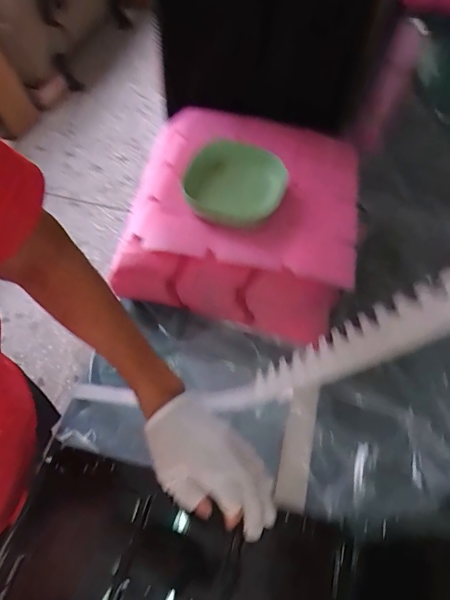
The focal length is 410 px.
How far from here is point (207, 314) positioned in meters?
0.638

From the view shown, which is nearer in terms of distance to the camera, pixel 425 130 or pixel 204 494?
pixel 204 494

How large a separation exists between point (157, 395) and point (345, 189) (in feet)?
1.270

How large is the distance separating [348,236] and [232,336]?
228mm

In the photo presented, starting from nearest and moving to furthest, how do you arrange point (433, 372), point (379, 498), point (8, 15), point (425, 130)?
point (379, 498) < point (433, 372) < point (425, 130) < point (8, 15)

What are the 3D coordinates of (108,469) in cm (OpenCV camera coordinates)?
(-13.7, 19.9, 48.6)

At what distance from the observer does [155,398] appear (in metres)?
0.421

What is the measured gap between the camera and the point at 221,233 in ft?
1.905

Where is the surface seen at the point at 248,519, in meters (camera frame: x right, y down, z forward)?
(0.022, 0.208, 0.392)

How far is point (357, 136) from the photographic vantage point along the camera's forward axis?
0.906 m

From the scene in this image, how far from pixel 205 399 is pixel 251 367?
0.175 m

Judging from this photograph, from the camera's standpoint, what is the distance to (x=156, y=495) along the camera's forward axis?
46.9 centimetres

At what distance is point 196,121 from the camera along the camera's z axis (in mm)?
725

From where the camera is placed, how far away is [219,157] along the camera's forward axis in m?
0.617

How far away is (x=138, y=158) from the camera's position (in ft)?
5.900

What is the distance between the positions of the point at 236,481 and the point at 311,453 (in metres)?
0.205

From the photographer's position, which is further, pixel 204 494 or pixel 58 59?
pixel 58 59

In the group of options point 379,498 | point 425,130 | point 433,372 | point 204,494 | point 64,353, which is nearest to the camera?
point 204,494

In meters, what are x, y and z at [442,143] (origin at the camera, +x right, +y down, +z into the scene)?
(0.484, -0.348, 0.923)

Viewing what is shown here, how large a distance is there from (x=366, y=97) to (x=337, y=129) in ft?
0.416

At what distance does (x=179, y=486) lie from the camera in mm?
393

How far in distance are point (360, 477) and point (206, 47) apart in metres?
0.904

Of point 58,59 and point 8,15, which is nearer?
point 8,15
